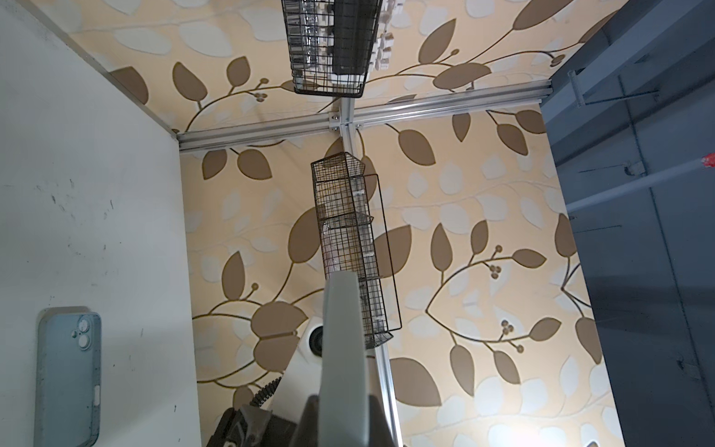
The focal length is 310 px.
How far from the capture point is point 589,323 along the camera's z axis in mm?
759

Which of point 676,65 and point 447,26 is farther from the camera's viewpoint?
point 676,65

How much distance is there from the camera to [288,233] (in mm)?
761

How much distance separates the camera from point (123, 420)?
407 mm

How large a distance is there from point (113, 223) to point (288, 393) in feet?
1.346

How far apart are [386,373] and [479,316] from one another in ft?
0.847

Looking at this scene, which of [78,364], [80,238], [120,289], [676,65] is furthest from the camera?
[676,65]

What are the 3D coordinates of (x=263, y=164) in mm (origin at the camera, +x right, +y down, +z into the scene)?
(-244, -142, 790)

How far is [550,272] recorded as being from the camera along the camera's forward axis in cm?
77.7

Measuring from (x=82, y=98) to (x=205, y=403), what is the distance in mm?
606

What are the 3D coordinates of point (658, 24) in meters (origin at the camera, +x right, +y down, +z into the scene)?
(1.816, -1.122, 2.009)

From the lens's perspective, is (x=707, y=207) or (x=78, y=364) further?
(x=707, y=207)

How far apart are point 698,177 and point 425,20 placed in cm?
278.1

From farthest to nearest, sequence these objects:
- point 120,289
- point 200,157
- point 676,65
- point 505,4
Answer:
point 676,65, point 200,157, point 505,4, point 120,289

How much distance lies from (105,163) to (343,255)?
45.1 centimetres

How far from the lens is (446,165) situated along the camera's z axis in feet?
2.661

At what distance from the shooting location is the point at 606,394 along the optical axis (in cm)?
72.9

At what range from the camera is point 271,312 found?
72.2 centimetres

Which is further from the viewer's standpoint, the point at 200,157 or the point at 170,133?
the point at 200,157

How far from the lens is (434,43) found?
2.057 feet

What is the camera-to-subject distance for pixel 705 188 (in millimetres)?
2217

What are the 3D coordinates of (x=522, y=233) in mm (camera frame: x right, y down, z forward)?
(411, 26, 791)

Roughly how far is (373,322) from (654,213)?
114.70 inches
